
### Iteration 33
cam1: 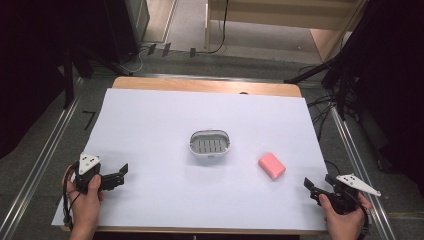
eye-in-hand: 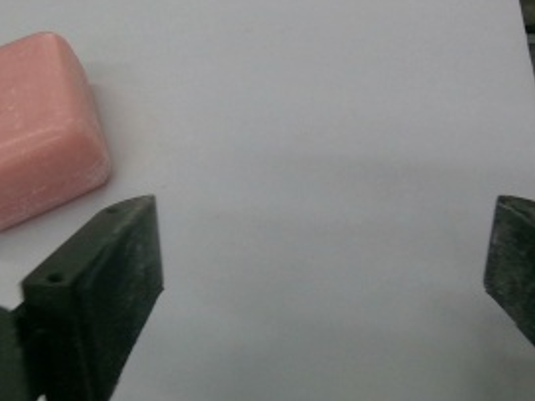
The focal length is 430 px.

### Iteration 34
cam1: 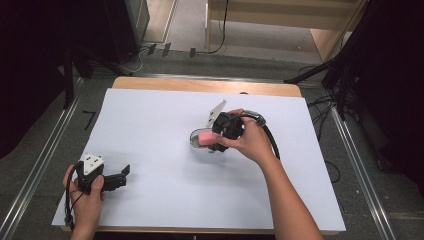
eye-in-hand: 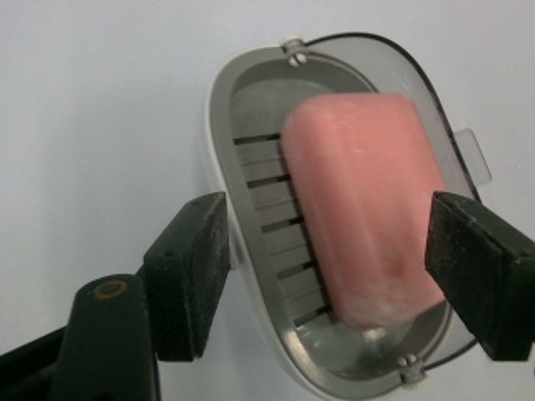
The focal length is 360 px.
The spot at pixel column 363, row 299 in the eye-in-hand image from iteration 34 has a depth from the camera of 11.4 centimeters.
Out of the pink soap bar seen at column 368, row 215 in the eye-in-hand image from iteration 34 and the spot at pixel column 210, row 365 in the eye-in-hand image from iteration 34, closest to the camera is the pink soap bar seen at column 368, row 215 in the eye-in-hand image from iteration 34.
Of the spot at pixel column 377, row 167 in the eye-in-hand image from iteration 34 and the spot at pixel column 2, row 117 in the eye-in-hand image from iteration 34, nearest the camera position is the spot at pixel column 377, row 167 in the eye-in-hand image from iteration 34.
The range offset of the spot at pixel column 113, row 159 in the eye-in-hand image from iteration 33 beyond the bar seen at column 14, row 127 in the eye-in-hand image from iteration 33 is 2.3 centimeters.
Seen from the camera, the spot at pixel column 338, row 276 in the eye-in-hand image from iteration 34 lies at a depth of 10.6 centimeters.
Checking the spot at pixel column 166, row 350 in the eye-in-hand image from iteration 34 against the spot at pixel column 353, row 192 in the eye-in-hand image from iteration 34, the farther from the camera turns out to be the spot at pixel column 353, row 192 in the eye-in-hand image from iteration 34.
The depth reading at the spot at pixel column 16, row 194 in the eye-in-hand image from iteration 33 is 14.3 centimeters.
